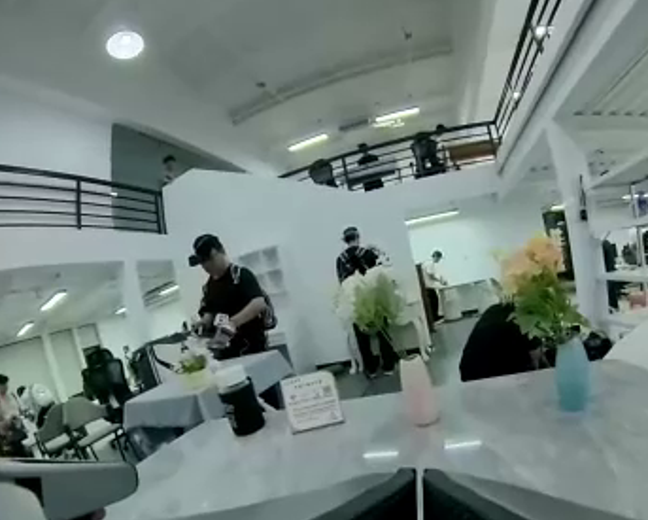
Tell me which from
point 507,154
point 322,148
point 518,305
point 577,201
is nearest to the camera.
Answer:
point 518,305

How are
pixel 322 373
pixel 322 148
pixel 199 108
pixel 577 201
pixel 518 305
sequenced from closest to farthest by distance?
pixel 518 305
pixel 322 373
pixel 577 201
pixel 199 108
pixel 322 148

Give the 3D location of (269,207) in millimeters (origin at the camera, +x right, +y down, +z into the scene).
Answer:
(-782, -752, 4321)

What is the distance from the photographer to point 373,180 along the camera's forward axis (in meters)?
5.432

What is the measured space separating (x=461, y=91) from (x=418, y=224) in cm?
324.7

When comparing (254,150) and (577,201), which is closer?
(577,201)

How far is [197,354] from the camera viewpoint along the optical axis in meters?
1.369

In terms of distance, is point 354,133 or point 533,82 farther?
point 354,133

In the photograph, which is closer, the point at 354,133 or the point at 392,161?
the point at 392,161

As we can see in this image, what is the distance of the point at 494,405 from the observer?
0.403 meters

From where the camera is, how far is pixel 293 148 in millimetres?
7199

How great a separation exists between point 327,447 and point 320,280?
3.498 m

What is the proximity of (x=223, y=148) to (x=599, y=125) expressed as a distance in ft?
22.178

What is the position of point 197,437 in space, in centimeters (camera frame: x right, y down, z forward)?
(-36.5, 43.7, 67.9)

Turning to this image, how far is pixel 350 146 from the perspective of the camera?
22.176 ft

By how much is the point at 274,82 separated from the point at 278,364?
6128 millimetres

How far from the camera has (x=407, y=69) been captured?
18.126 feet

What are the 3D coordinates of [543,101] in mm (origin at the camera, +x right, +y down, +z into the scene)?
(2027, -1784, 2291)

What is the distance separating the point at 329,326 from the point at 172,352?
204.9 centimetres

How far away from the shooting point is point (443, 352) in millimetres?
3260

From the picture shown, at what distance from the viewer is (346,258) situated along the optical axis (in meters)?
3.267

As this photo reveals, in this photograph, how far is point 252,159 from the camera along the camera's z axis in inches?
285.33

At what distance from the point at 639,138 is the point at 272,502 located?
5018mm
